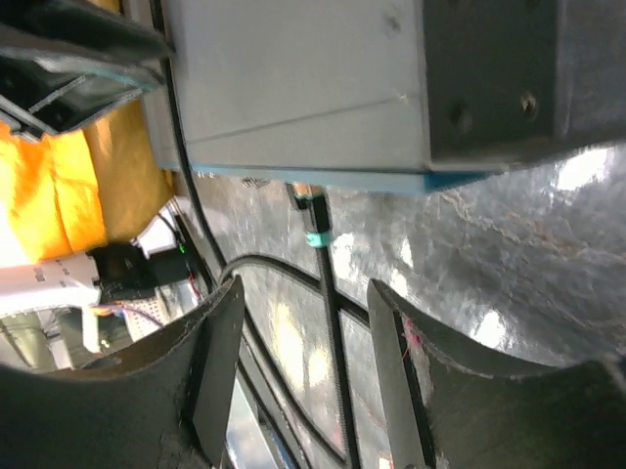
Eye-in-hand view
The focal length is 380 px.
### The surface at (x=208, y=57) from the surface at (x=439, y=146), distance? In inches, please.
approx. 6in

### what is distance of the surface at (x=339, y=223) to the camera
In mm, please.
approx. 199mm

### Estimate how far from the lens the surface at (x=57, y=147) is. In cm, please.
approx. 42cm

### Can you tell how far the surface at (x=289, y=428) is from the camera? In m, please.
approx. 0.37m

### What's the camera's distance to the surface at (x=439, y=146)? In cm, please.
approx. 8cm

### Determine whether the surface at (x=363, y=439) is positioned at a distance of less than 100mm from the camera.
no

